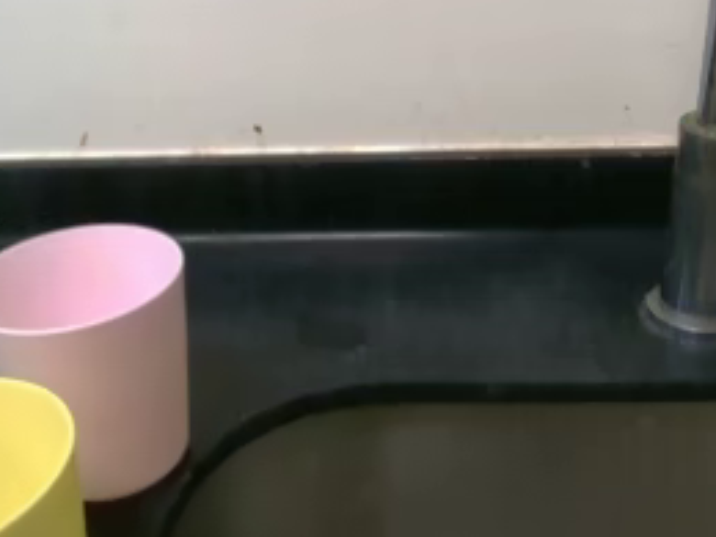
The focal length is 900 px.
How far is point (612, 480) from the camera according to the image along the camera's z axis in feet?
1.272

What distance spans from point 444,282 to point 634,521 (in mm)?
142

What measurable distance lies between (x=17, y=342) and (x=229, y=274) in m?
0.189

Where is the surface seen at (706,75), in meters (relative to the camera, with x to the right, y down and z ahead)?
(0.144, -0.080, 0.364)

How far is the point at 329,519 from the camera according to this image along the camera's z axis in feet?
1.268

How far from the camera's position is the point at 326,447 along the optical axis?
1.237 feet

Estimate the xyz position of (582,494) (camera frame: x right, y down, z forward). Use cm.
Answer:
(9.8, 9.8, 39.2)

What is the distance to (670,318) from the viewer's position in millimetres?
401

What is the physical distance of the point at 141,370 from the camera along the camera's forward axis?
0.309 metres

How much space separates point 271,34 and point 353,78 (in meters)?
0.048

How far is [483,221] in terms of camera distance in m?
0.488

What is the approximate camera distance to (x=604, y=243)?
18.60 inches

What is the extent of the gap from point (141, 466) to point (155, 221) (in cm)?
20.6

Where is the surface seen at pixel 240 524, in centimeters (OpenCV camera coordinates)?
(-4.5, 10.0, 35.7)

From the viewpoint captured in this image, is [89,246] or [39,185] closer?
[89,246]

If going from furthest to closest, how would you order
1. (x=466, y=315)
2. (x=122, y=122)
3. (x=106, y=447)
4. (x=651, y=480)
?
(x=122, y=122) → (x=466, y=315) → (x=651, y=480) → (x=106, y=447)

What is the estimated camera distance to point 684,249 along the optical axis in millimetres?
389

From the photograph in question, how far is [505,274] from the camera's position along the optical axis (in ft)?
1.481

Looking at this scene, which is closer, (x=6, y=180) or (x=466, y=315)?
(x=466, y=315)

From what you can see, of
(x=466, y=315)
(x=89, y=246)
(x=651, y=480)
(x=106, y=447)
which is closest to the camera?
(x=106, y=447)

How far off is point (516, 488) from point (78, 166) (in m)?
0.286

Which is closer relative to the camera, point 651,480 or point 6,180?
point 651,480

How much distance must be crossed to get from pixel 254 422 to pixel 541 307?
14.6cm
